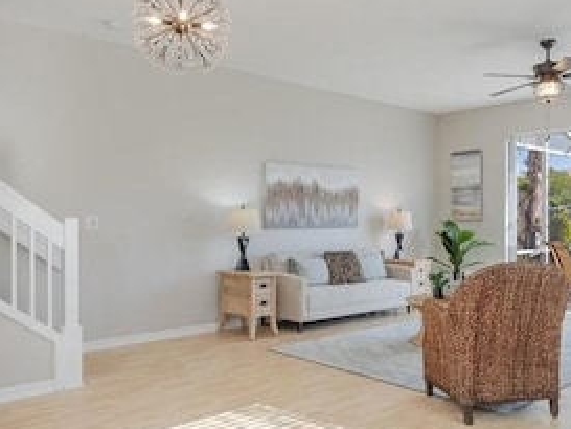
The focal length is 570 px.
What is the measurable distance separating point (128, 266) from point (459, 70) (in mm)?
3918

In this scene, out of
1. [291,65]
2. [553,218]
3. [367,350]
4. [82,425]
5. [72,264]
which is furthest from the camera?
[553,218]

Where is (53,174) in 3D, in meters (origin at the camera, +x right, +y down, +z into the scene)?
(-1.96, -0.34, 5.16)

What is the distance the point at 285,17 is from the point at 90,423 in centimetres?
321

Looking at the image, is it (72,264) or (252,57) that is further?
(252,57)

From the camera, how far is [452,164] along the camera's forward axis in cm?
822

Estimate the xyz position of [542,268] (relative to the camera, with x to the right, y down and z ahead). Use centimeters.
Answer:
(150, 32, 313)

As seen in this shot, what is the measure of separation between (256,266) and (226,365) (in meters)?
1.79

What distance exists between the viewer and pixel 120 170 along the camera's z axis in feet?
18.1

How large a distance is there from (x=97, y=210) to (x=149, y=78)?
1.37 metres

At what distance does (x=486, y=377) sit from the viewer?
3.23 m

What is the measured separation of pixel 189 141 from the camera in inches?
234

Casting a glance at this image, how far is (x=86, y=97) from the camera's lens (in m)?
5.33

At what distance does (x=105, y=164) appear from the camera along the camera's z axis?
543cm

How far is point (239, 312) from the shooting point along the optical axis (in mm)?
5818

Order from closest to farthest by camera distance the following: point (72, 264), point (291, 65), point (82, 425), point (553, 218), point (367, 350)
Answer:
1. point (82, 425)
2. point (72, 264)
3. point (367, 350)
4. point (291, 65)
5. point (553, 218)

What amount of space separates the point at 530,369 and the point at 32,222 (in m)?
3.43

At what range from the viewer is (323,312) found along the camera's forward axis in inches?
235

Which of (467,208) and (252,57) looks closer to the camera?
(252,57)

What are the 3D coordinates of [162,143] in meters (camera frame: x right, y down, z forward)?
(-1.17, -0.70, 5.76)

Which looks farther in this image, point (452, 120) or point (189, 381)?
point (452, 120)

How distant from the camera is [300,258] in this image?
6.33 meters

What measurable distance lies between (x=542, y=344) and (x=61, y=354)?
3.20 meters
